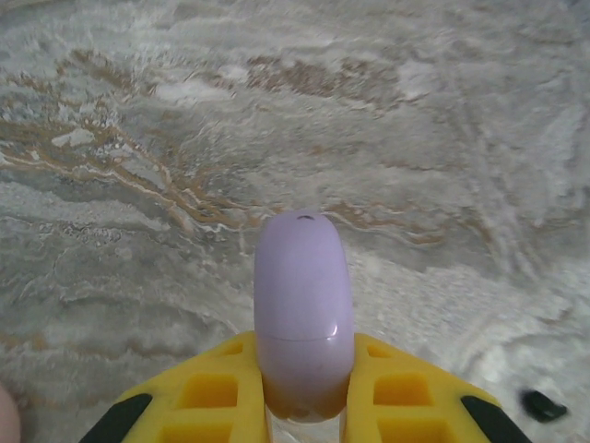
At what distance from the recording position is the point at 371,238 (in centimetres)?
20.5

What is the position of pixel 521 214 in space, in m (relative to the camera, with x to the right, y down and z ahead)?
(0.165, -0.006, 0.267)

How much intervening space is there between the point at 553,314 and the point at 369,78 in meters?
0.205

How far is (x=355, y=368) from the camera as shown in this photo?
0.071m

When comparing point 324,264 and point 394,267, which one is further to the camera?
point 394,267

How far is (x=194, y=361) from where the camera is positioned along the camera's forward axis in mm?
72

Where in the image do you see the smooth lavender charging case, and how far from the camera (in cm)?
(303, 295), 6.7 cm

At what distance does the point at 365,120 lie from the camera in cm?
23.9

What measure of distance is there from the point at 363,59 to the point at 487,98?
0.124m

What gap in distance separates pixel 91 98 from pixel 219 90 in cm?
6.4

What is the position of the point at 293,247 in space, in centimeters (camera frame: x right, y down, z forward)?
(-0.1, 0.5, 7.3)

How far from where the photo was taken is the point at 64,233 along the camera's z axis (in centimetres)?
14.6

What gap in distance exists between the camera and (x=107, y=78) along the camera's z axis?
178mm

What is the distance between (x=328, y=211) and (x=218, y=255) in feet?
0.218

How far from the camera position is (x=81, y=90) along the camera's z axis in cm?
17.1

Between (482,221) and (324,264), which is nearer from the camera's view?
(324,264)

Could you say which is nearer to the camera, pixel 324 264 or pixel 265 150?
pixel 324 264

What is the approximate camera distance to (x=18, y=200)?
0.472ft
